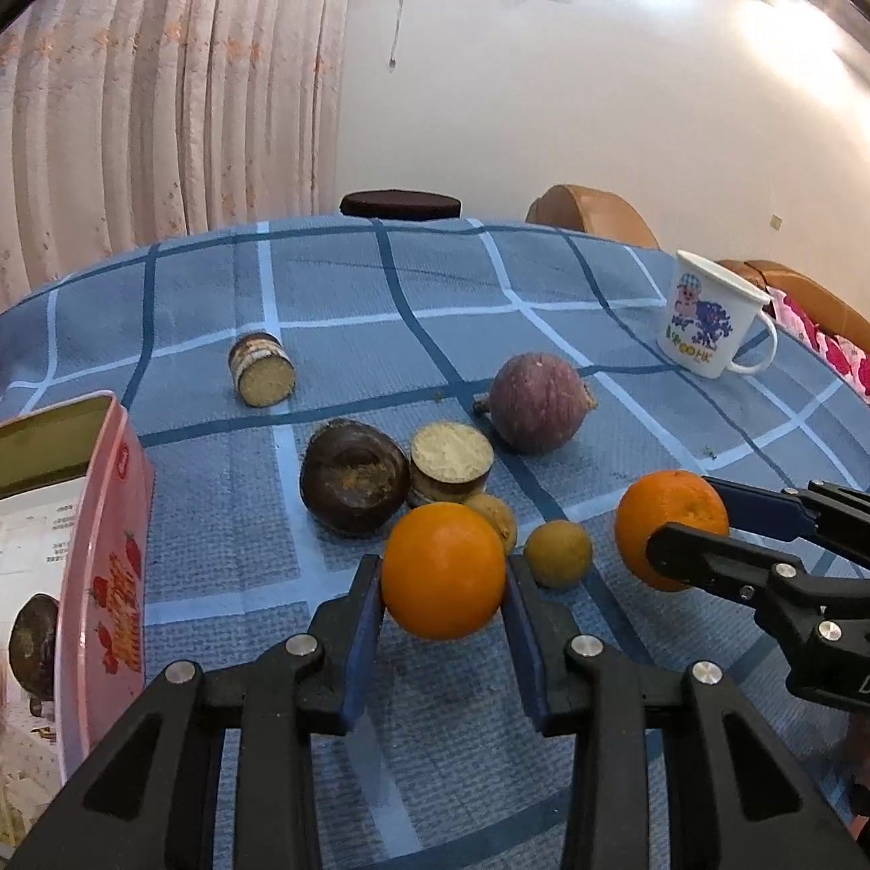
Operator: Dragging both straight at the camera, does the dark fruit at column 355, row 472 reach it after the orange at column 444, row 560?
Robot: yes
Operator: Would the orange at column 444, row 560 take up more of the picture if it were relocated to the dark fruit at column 355, row 472's position?
Robot: no
